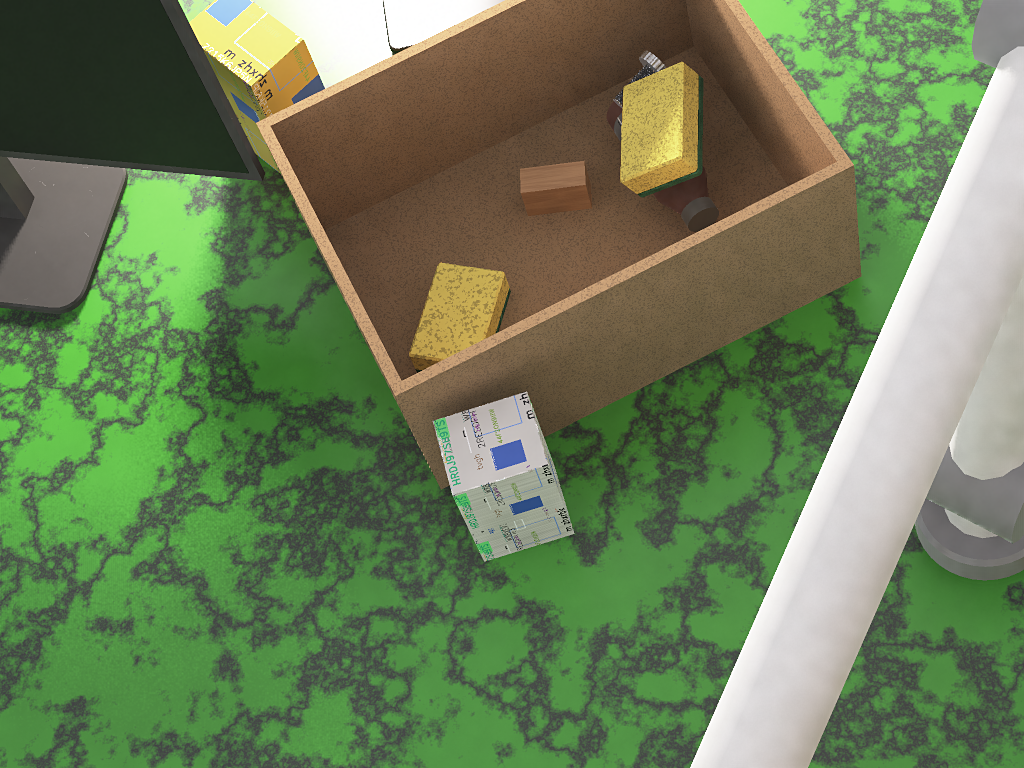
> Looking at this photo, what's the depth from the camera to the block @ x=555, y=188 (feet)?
6.0 feet
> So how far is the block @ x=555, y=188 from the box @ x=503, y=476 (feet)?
1.1 feet
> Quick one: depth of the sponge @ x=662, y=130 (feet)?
5.8 feet
